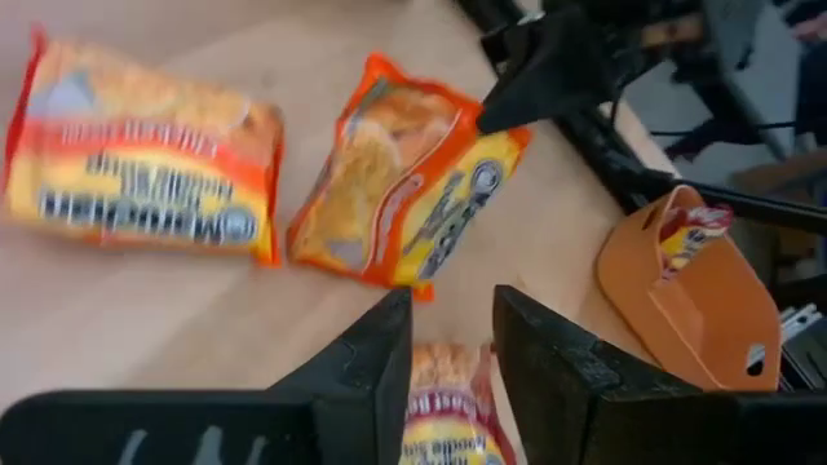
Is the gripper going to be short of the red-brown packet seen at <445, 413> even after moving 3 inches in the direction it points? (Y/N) Y
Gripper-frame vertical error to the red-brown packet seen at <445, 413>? down 5.1 inches
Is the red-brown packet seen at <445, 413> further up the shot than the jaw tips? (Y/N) N
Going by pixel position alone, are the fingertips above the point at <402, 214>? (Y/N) N
